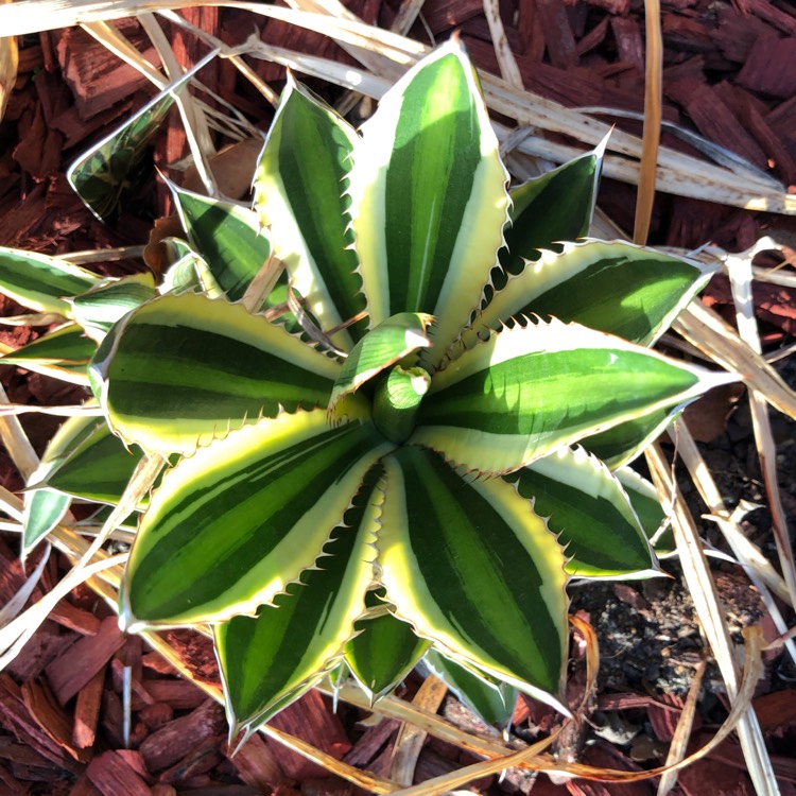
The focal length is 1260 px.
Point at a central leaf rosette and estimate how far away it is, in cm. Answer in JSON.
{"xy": [393, 408], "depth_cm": 47.7}
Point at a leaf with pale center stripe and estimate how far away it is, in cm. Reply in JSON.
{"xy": [429, 195], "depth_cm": 48.4}
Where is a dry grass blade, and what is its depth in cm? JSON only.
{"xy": [185, 106], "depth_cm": 59.5}
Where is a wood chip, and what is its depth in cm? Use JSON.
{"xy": [84, 660], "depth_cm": 61.5}
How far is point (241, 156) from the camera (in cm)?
62.5
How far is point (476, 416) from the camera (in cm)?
47.3
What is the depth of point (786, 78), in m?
0.629
